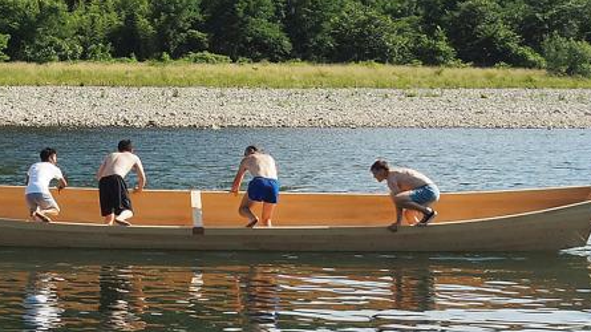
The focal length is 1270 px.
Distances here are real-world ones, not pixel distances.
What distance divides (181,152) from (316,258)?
767 inches

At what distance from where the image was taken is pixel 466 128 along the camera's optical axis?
5282cm

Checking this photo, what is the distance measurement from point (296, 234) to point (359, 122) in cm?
3361

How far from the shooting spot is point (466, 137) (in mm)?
48191

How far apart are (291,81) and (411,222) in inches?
1778

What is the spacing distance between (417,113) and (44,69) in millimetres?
19954

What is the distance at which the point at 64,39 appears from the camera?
76.9 metres

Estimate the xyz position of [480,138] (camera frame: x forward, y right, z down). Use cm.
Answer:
(4753, 675, -100)

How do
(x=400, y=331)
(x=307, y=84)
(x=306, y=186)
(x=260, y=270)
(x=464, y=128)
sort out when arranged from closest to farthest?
1. (x=400, y=331)
2. (x=260, y=270)
3. (x=306, y=186)
4. (x=464, y=128)
5. (x=307, y=84)

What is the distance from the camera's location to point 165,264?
756 inches

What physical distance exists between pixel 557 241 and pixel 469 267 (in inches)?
76.0

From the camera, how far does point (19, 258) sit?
19288mm

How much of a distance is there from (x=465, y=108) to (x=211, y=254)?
1511 inches

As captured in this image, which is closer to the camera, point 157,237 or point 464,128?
point 157,237

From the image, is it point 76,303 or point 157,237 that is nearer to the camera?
point 76,303

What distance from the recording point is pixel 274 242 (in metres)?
19.7

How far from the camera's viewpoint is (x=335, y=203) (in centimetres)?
2172

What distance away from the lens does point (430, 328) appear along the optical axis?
48.3ft

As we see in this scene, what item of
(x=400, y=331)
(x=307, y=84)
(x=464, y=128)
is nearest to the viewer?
(x=400, y=331)

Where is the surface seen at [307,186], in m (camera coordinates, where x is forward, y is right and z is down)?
(30.29, 0.27, 0.49)

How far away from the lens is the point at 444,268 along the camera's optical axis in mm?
19353

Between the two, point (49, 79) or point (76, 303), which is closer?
point (76, 303)

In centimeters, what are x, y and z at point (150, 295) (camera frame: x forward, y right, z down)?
(1653, -189, 169)
